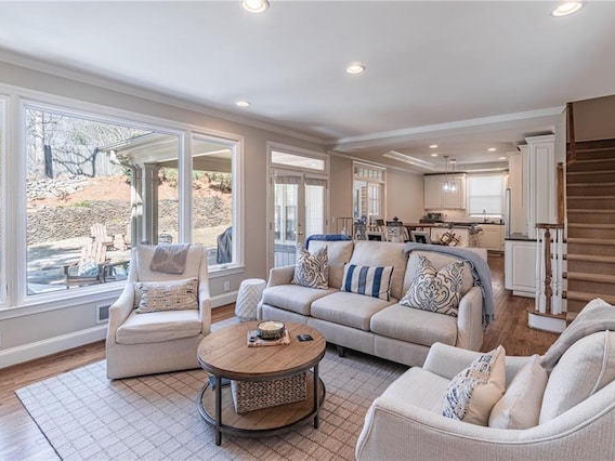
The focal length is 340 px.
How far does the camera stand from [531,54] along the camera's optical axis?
288 cm

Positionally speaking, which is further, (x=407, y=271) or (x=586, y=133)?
(x=586, y=133)

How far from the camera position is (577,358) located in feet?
3.47

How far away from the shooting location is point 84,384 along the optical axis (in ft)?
8.55

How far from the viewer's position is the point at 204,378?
2.71 m

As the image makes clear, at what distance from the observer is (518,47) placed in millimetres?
2746

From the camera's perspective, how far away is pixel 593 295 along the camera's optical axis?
358 centimetres

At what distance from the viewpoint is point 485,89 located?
12.2 ft

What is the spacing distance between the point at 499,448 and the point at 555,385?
0.28 m

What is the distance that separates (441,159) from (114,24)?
8314 mm

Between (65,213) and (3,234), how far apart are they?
574mm

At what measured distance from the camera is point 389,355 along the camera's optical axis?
2.73m

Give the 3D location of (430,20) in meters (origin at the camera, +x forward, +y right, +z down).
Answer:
(2.36, 0.86, -1.47)

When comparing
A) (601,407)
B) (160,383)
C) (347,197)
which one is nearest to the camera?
(601,407)

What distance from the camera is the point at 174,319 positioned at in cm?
275

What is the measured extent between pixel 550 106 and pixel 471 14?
2861 mm

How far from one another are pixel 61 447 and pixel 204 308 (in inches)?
48.1

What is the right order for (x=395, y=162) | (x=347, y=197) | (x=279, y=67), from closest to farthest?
1. (x=279, y=67)
2. (x=347, y=197)
3. (x=395, y=162)

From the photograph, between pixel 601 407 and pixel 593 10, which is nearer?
pixel 601 407

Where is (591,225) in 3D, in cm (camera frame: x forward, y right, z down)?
(433, 366, -6)

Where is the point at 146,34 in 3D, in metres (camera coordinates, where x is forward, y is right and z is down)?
(2.58, -1.23, -1.50)

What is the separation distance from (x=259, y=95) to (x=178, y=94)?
37.3 inches

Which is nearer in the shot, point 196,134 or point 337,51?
point 337,51
